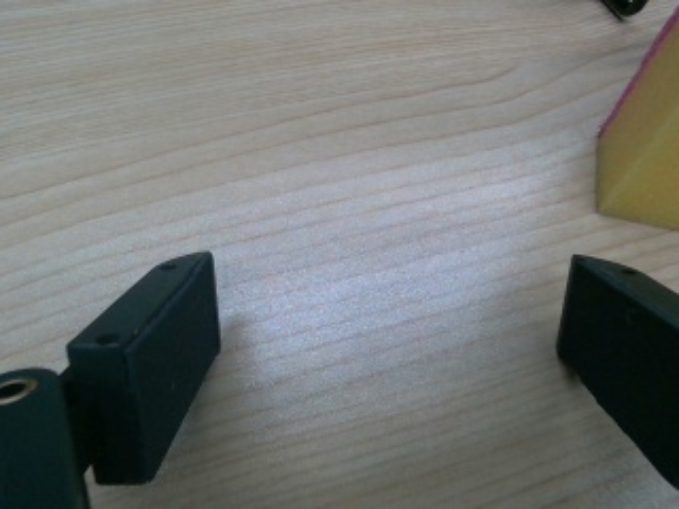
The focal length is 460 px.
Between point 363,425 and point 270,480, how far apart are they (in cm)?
2.1

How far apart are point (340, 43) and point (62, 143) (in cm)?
9.1

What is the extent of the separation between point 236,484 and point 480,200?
8.9 centimetres

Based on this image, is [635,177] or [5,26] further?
[5,26]

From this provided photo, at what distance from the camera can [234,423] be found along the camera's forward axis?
9.6 cm

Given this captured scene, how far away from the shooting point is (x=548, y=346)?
10.3 cm

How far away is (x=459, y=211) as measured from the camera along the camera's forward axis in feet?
0.397

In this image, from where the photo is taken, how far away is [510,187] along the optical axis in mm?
124

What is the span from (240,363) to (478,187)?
0.250 ft

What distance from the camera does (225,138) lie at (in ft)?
0.438

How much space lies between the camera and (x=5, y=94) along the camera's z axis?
14.3 centimetres

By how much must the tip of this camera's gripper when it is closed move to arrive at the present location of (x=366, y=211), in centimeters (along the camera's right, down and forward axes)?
(-0.4, -1.9, 0.8)

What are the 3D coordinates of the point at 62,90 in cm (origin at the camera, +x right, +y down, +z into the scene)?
(-8.6, -5.1, 14.4)

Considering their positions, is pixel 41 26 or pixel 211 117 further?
pixel 41 26

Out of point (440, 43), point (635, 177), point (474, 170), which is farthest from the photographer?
point (440, 43)

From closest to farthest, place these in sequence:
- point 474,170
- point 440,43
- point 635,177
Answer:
point 635,177, point 474,170, point 440,43

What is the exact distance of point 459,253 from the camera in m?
0.115

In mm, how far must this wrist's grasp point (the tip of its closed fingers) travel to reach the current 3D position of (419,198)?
27

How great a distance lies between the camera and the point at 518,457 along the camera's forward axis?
3.63 inches

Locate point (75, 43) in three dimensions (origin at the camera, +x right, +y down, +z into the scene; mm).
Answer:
(-89, -71, 154)

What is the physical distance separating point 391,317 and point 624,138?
0.238 feet

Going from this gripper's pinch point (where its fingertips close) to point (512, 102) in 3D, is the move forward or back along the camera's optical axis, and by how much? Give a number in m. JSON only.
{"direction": "forward", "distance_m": 0.026}

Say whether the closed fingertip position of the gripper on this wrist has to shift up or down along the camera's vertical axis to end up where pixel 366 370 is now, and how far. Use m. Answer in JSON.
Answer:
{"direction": "down", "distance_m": 0.018}

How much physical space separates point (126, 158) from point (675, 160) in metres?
0.138

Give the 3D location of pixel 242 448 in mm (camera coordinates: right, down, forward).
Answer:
(-20, 39, 93)

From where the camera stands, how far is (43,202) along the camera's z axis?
123mm
